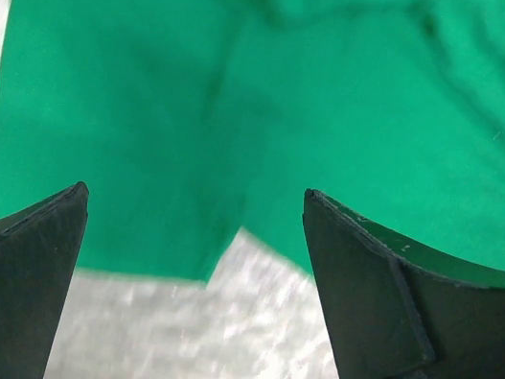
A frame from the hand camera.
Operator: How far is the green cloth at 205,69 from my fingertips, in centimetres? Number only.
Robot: 12
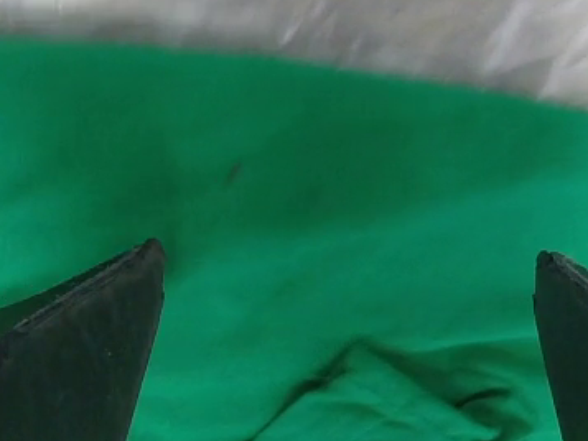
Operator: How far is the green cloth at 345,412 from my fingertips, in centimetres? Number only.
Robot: 8
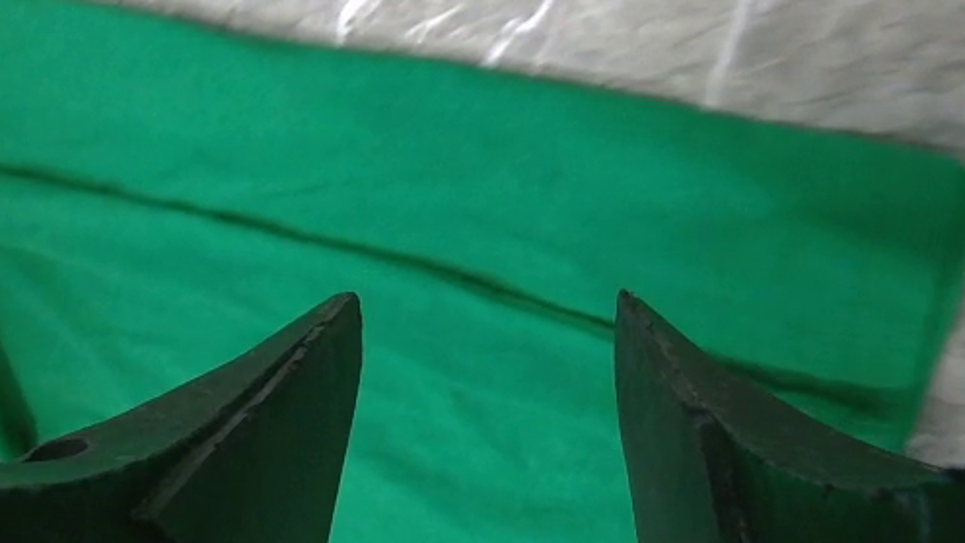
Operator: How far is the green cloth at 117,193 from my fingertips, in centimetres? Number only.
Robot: 20
